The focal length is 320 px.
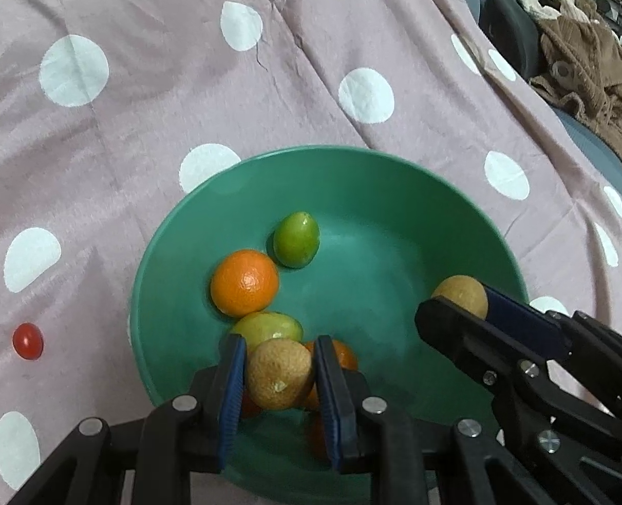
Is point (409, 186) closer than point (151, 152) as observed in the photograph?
Yes

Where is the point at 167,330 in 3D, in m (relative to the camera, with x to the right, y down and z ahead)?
(-0.074, 0.041, 0.148)

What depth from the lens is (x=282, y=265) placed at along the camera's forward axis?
235mm

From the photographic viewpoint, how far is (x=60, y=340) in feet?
0.602

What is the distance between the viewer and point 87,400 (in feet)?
0.523

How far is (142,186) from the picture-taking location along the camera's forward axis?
27.6cm

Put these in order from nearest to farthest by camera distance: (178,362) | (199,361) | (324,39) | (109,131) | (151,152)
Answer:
(178,362) < (199,361) < (109,131) < (151,152) < (324,39)

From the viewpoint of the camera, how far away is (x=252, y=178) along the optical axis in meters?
0.199

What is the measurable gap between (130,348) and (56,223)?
0.553 feet

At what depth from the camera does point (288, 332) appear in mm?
175

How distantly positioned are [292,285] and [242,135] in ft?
0.609

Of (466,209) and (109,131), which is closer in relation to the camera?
(466,209)

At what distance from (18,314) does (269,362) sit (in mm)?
239

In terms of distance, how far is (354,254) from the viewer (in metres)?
0.241

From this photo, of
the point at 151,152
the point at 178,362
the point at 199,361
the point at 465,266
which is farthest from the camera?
the point at 151,152

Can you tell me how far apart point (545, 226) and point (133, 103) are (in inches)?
17.89

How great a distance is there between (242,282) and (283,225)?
0.050 meters

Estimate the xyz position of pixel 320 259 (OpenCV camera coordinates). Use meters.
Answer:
(0.007, 0.006, 0.239)

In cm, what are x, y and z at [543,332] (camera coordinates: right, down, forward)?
(9.6, 3.1, 9.9)

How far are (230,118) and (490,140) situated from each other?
312mm

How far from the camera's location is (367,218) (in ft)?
0.782

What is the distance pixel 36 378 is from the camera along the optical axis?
165 mm
